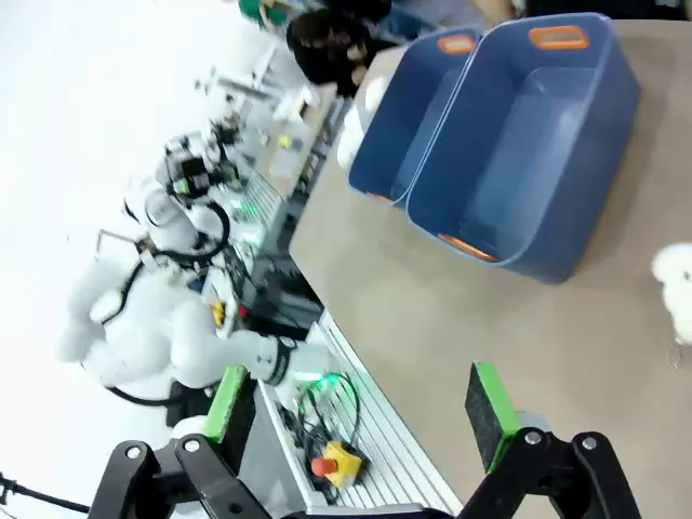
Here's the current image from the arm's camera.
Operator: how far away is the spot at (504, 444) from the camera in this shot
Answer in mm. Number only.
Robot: 95
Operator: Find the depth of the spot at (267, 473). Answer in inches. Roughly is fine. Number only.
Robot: 38
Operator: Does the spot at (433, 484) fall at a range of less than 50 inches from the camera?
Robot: Yes
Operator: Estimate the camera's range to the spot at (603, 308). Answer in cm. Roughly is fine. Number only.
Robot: 30
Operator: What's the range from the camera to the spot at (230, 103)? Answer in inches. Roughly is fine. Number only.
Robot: 159
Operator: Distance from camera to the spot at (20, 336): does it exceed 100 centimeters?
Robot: Yes
